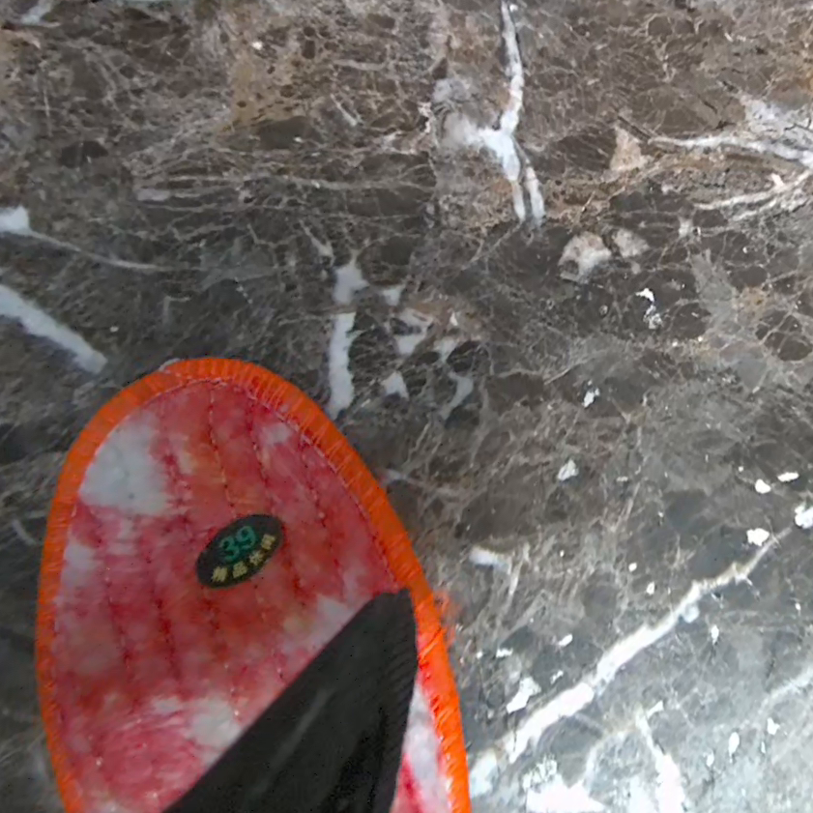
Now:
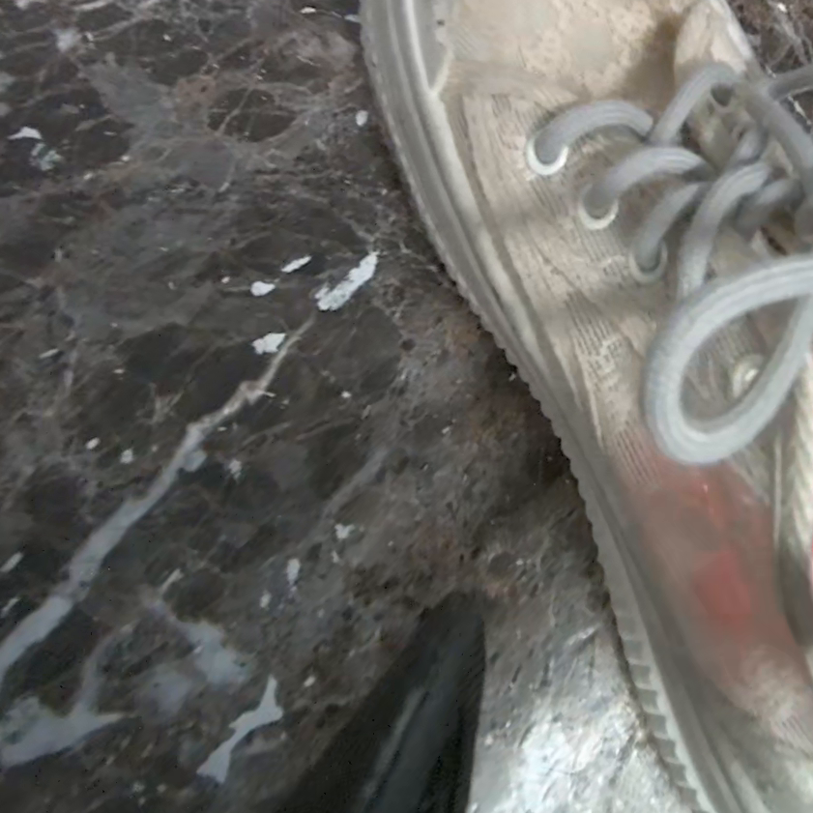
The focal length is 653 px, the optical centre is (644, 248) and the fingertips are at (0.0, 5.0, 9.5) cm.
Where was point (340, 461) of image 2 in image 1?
[782, 664]
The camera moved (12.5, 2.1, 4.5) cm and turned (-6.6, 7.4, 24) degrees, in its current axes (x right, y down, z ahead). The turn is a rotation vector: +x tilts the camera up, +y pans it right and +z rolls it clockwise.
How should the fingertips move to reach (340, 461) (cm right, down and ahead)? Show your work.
In image 1: (782, 664)
Lens distortion: small
Corrected for the turn = (782, 664) rotated by (6.6, -7.4, -24) degrees = (821, 490)
Shift in x = 821 − 340 = 481 px
Pixels from centre = 821 − 644 = 177 px
Depth = (focal length × move right − pixels from centre × move ahead) / shift = (653 × 12.5 − 177 × 4.5) / 481 = (8162.5 − 796.5) / 481 = 7366 / 481 = 15.3 cm
Right of the camera ≈ -7.1 cm
Down from the camera ≈ 4.7 cm
From the fingertips = (right, down, depth) − fingertips = (-7.1, 4.7, 15.3) − (0.0, 5.0, 9.5) = (-7.1, -0.3, 5.8) cm
Between the fingers? no
